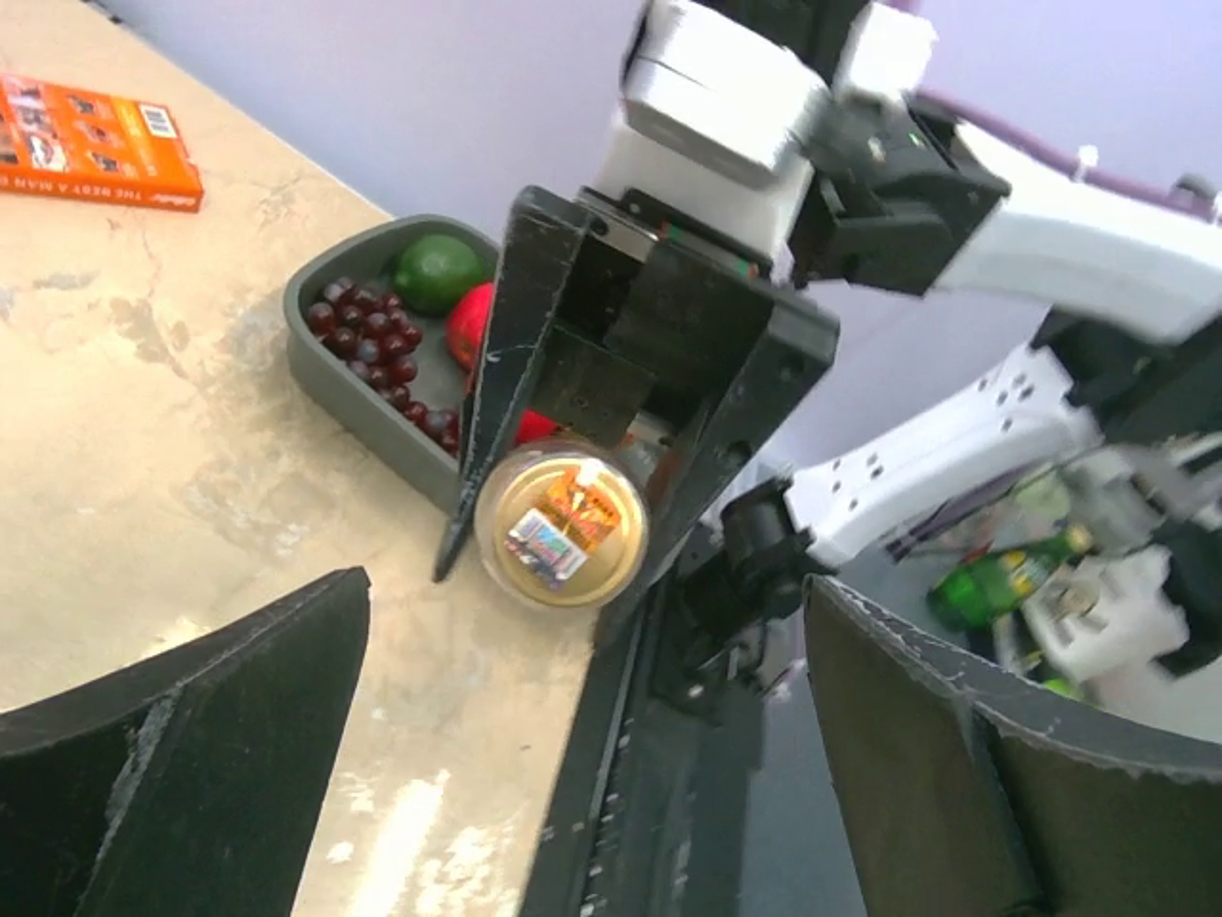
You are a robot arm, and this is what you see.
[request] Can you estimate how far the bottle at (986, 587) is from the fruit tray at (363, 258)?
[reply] 726 millimetres.
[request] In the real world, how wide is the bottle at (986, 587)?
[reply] 56 millimetres.
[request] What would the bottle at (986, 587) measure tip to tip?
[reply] 185 millimetres.
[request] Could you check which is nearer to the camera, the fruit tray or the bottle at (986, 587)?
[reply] The fruit tray.
